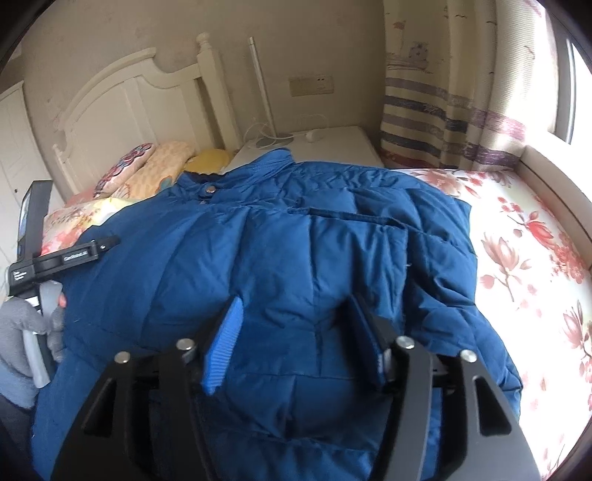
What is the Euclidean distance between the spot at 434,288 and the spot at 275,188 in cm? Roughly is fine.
17 cm
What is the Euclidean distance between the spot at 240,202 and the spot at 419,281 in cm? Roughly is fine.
18 cm
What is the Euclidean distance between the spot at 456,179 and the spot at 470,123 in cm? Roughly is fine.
11 cm
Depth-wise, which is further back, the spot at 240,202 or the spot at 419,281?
the spot at 240,202
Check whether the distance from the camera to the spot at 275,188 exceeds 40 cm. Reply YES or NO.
NO
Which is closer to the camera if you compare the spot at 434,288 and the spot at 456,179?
the spot at 434,288
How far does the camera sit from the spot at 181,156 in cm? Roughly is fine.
80 cm
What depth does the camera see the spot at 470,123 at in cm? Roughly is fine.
23 cm
